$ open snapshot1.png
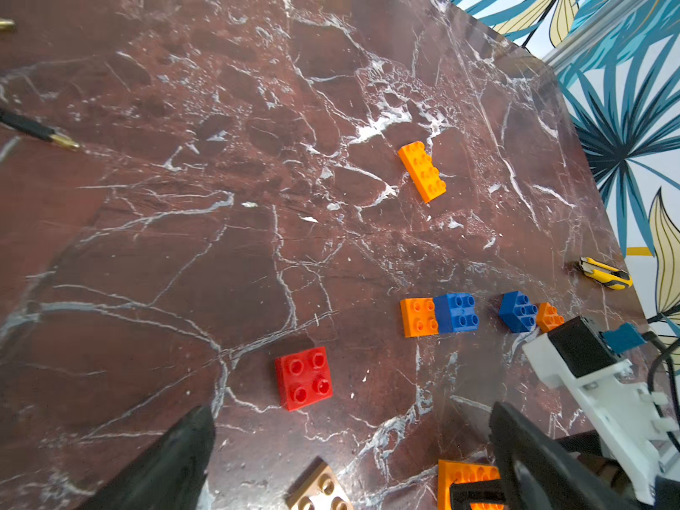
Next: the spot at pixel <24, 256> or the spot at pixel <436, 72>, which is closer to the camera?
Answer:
the spot at pixel <24, 256>
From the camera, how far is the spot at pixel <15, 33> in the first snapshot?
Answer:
190 millimeters
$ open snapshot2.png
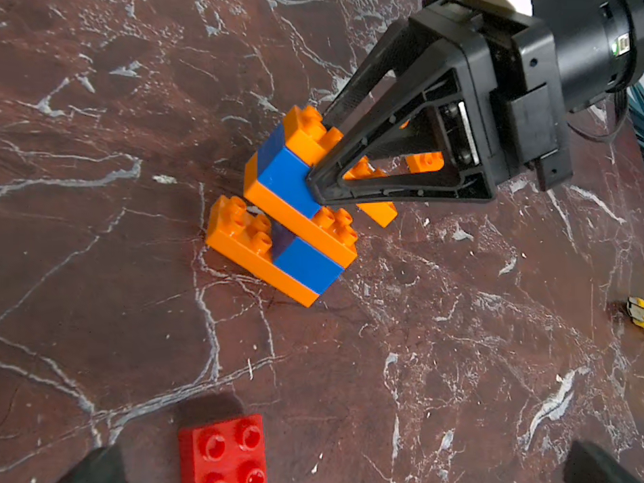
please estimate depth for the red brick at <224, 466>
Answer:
200 millimeters
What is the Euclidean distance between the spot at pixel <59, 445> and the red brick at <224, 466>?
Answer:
64 millimeters
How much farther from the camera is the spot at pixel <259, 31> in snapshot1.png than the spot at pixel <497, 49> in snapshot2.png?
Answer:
116 millimeters
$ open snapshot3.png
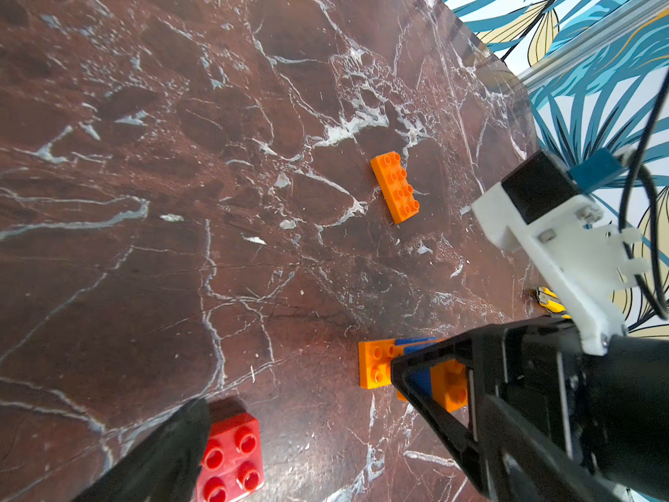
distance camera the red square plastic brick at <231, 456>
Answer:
143 millimeters
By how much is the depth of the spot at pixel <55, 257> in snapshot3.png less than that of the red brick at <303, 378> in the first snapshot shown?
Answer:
54 millimeters
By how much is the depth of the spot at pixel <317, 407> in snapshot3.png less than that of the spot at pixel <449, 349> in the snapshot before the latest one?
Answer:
127 millimeters
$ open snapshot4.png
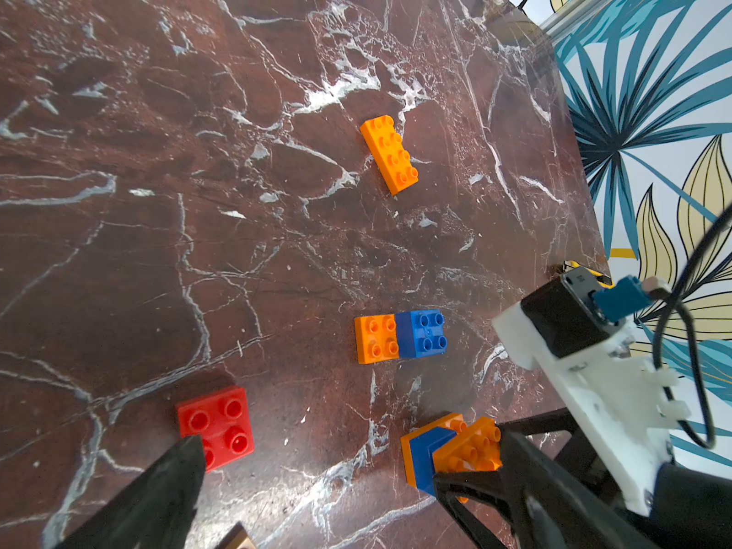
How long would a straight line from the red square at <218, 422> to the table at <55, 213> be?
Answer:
126 millimeters
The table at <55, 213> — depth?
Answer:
142 millimeters
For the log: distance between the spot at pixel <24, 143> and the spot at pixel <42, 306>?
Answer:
76 millimeters
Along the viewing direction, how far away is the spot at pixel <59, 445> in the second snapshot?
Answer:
186 millimeters
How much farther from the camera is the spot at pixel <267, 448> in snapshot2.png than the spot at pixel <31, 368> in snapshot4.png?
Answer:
104 millimeters
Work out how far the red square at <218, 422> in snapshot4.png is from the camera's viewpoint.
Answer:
150 millimeters
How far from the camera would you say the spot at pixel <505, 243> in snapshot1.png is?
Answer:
369 millimeters
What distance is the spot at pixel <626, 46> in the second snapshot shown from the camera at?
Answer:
177 millimeters
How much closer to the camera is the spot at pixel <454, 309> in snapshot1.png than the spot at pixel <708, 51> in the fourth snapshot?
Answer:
245 millimeters
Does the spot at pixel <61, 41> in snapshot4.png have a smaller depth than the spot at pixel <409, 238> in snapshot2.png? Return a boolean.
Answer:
true
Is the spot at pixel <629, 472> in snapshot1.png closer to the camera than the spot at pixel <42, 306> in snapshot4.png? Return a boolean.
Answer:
false
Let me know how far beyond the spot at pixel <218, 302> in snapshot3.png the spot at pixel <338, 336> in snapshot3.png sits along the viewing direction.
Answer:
43 millimeters
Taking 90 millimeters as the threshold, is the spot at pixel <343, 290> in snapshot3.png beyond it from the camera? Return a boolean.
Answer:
true
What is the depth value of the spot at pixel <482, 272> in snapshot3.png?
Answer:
359 millimeters
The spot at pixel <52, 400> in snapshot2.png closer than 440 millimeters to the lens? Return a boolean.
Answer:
true
